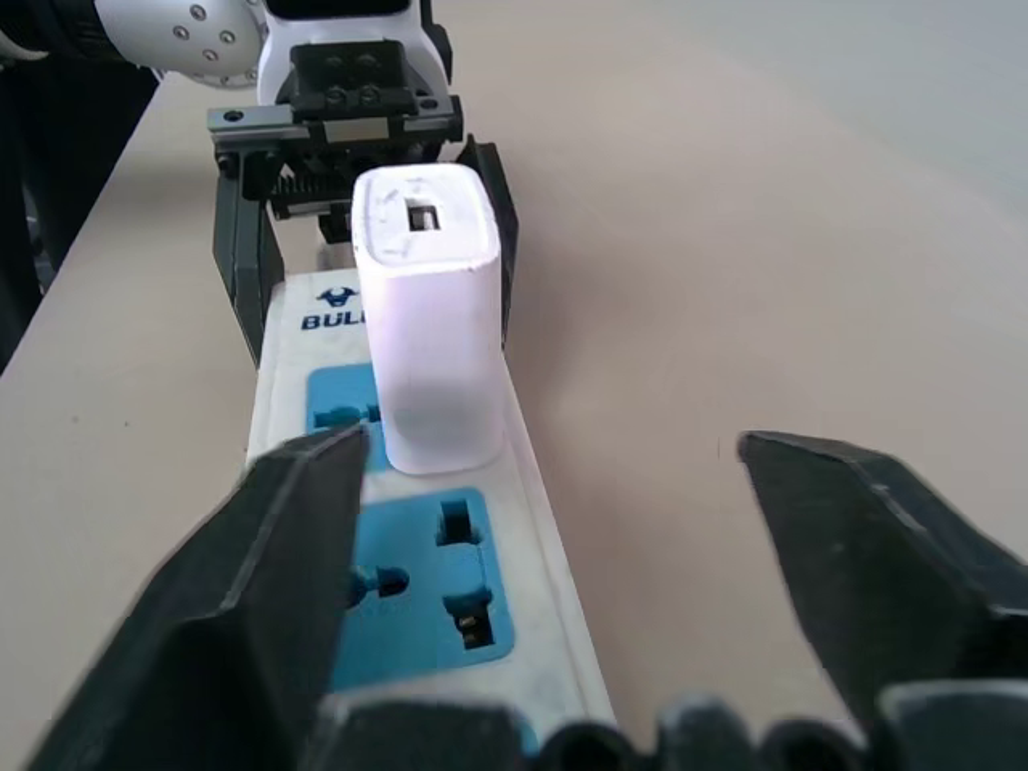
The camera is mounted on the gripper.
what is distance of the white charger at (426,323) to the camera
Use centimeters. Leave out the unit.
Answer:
11.0
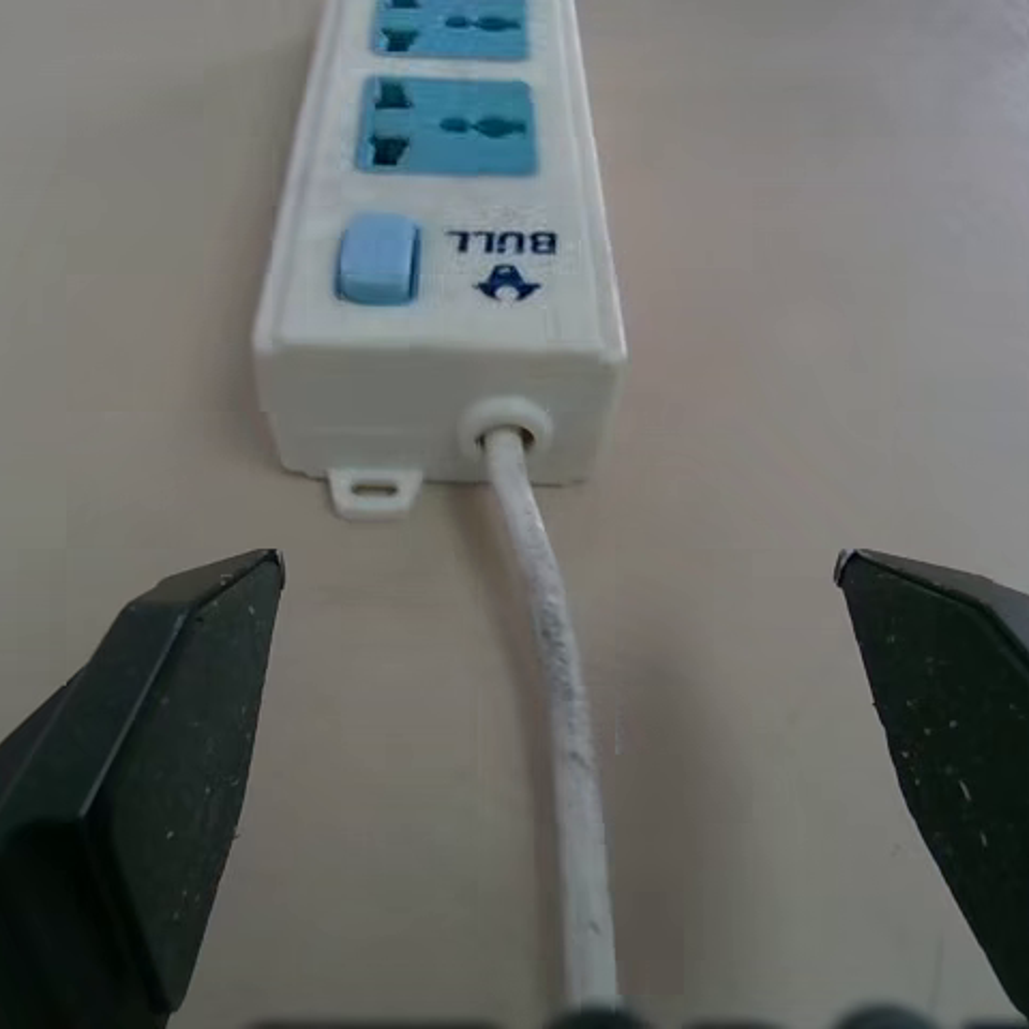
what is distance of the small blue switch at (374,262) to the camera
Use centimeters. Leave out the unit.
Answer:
12.7
